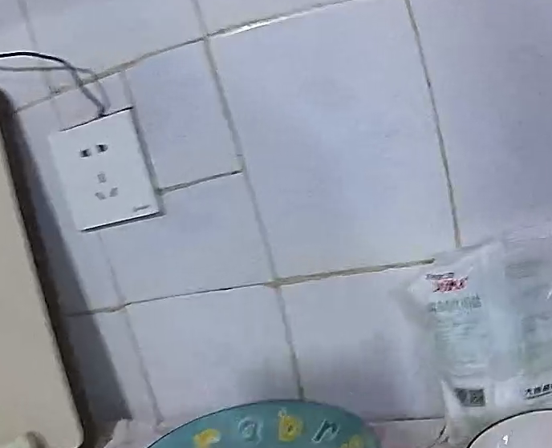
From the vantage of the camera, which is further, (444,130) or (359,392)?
(359,392)

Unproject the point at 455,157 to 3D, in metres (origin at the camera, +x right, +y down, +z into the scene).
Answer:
(0.131, -0.053, 0.424)

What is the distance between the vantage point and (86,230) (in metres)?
0.53

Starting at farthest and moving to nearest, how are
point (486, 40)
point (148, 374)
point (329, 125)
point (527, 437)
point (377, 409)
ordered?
point (148, 374) → point (377, 409) → point (329, 125) → point (486, 40) → point (527, 437)

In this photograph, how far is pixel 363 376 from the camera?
49.0 centimetres

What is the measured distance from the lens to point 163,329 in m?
0.53

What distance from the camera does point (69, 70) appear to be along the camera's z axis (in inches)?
19.02

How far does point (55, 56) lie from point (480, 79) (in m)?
0.34

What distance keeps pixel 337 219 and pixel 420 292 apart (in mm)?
86

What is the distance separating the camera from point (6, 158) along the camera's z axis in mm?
498

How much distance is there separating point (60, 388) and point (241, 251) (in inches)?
8.51

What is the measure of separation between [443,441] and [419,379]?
0.190 ft

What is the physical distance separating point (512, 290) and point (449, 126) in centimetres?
12.4

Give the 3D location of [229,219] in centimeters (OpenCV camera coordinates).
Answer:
(-3.8, -0.4, 48.6)

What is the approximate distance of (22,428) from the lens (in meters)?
0.54

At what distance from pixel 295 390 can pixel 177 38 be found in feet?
1.03

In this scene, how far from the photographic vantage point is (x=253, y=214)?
18.88 inches

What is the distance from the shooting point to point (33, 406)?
53.0 centimetres

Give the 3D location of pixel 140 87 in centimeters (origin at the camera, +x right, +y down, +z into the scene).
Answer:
(-10.6, -11.4, 47.3)

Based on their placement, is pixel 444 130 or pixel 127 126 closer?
pixel 444 130

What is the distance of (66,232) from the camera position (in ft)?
1.74

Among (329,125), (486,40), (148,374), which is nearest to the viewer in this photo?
(486,40)
